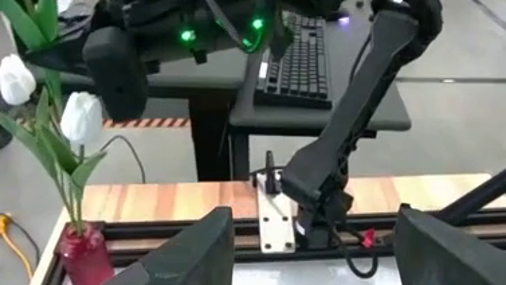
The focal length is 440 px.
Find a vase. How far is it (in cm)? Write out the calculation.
Location: (83, 254)
Edges: (62, 264), (104, 247)
Apparent size = √((104 − 62)² + (264 − 247)²) = 45 px
True size ≈ 5.0 cm
Depth = focal length × true size / apparent size = 440 × 5.0 / 45 = 48.9 cm
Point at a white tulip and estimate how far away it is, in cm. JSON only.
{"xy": [15, 75], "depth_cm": 42.1}
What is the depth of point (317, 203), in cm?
57.3
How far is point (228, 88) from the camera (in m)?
0.79
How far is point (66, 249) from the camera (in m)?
0.50
